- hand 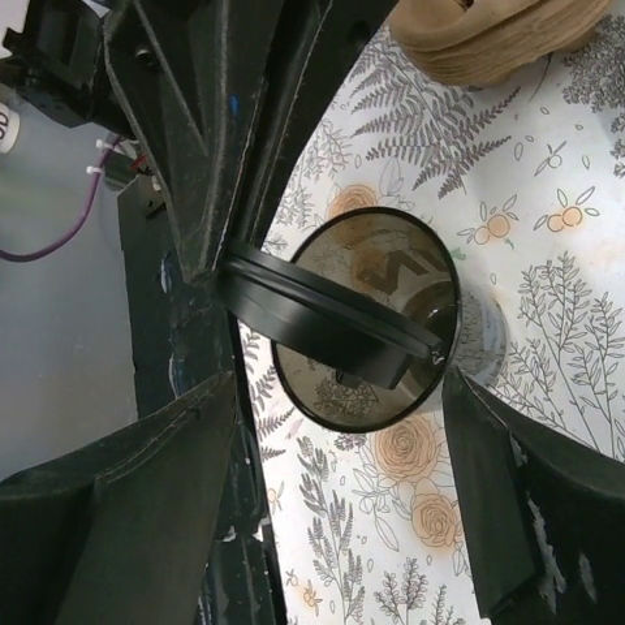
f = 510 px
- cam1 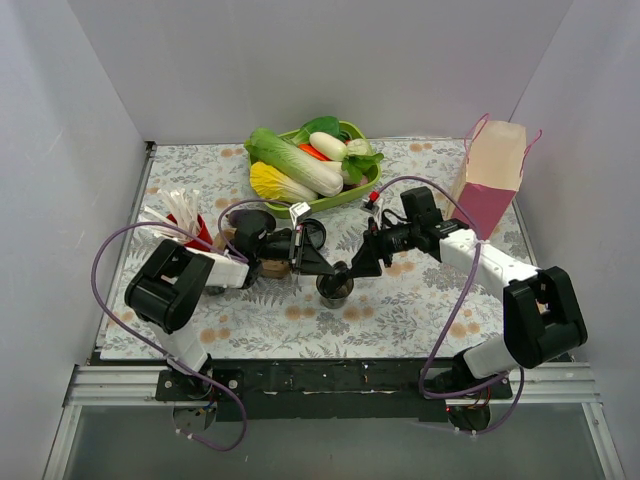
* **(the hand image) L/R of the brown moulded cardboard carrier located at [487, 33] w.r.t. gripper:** Right
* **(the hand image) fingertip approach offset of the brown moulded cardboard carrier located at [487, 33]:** 6.0 inches
